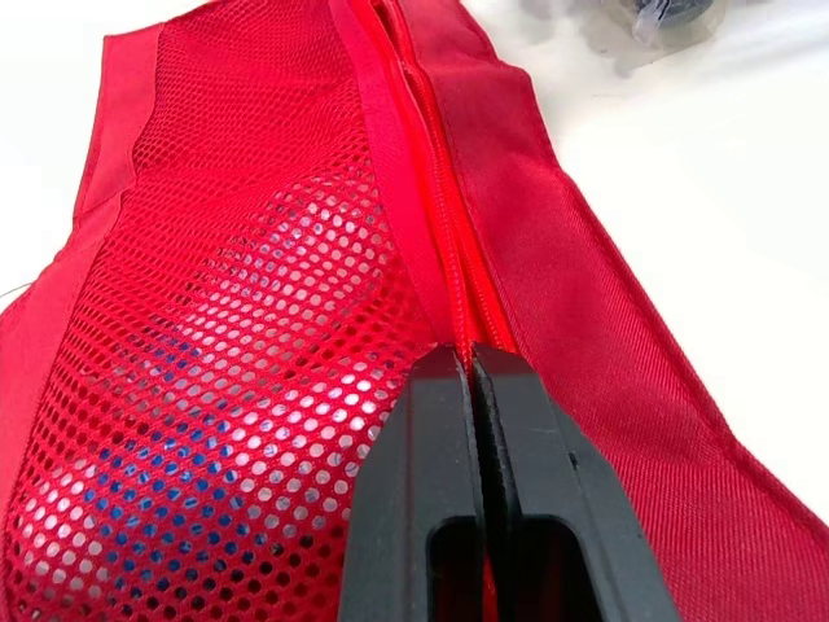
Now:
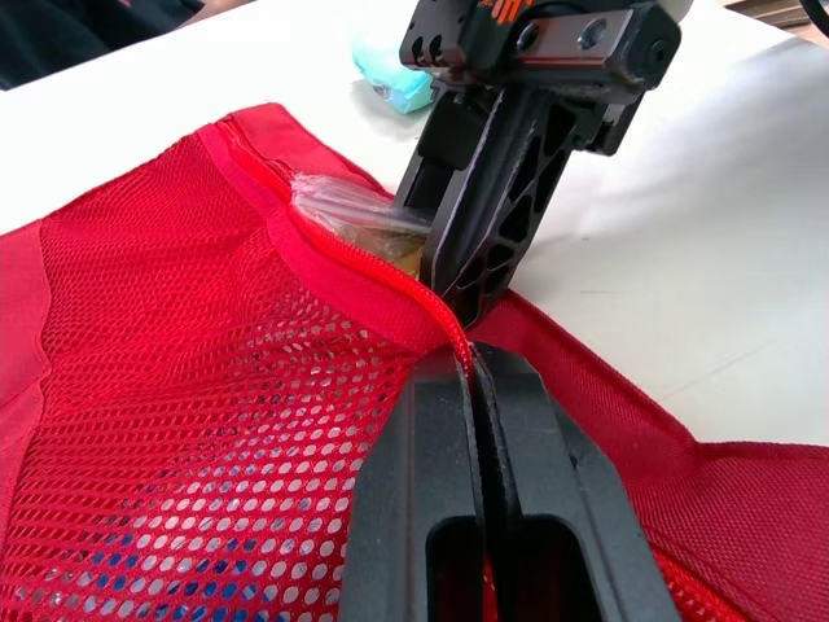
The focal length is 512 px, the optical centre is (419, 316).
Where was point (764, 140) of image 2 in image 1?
out of view
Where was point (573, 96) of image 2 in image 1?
out of view
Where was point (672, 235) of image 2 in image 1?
[688, 46]
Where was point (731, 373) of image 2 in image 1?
[719, 153]
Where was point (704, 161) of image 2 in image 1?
out of view
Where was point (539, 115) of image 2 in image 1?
out of view
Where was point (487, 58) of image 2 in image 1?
out of view
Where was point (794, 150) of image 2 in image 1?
out of view
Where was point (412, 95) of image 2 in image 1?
out of view
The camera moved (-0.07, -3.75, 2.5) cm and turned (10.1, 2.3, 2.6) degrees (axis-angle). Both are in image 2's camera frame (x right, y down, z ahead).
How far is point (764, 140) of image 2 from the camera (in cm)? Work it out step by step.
Match in image 1: out of view, so can't triangulate
Estimated depth ≈ 17.9 cm
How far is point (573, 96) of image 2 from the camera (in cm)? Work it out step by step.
Match in image 1: out of view, so can't triangulate
Estimated depth ≈ 11.4 cm
